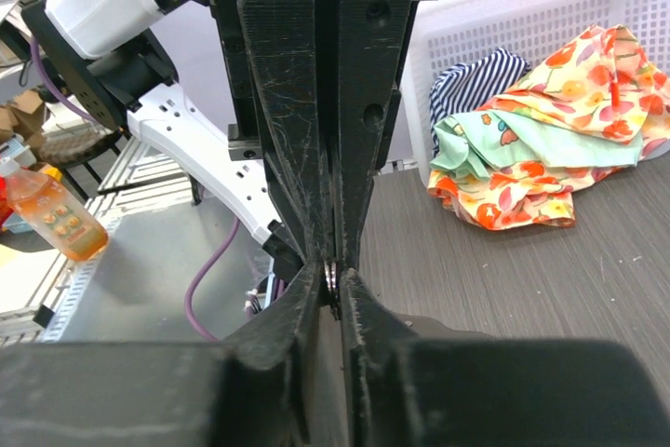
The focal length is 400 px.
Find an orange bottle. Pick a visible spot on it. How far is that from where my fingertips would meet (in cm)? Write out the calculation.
Where the fingertips would meet: pixel (328, 277), depth ≈ 14.9 cm
Orange bottle: pixel (41, 200), depth ≈ 63.1 cm
Forward = object depth - fingertip depth = 63.1 - 14.9 = 48.2 cm
Right of the fingertips ≈ -46.4 cm
Down from the fingertips ≈ -6.2 cm
Distance = √(forward² + right² + down²) = √(48.2² + (-46.4)² + (-6.2)²) = 67.2 cm
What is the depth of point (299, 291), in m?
0.116
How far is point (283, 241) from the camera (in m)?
0.428
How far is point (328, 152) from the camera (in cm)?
14.5
